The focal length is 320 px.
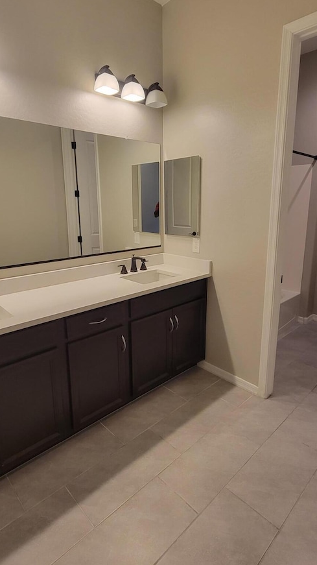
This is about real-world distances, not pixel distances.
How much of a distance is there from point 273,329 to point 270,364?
0.87 ft

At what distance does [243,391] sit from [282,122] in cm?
188

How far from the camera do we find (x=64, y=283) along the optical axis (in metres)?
2.22

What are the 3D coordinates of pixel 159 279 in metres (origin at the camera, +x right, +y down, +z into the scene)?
(0.01, -0.03, 2.67)

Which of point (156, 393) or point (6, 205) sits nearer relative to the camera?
point (6, 205)

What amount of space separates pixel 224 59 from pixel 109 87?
81 cm

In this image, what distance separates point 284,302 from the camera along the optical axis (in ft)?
11.2

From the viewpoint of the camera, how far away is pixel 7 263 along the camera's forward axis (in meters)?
1.97

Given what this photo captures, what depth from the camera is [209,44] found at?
7.05 feet

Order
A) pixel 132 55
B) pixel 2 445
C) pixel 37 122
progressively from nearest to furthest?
pixel 2 445
pixel 37 122
pixel 132 55

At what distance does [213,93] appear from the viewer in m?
2.20

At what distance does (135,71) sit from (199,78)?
1.66ft

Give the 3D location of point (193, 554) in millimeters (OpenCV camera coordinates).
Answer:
(143, 1105, 1373)

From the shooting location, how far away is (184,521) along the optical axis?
1499 millimetres

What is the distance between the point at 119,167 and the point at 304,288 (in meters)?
2.50

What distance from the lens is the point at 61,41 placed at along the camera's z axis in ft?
6.36

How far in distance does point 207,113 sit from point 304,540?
2.50 metres

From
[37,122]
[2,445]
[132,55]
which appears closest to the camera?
[2,445]

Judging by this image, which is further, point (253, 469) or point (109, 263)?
point (109, 263)

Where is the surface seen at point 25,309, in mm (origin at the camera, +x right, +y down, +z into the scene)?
(-712, 138, 1713)

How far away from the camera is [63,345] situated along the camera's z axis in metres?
1.74

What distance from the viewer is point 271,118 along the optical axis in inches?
75.9
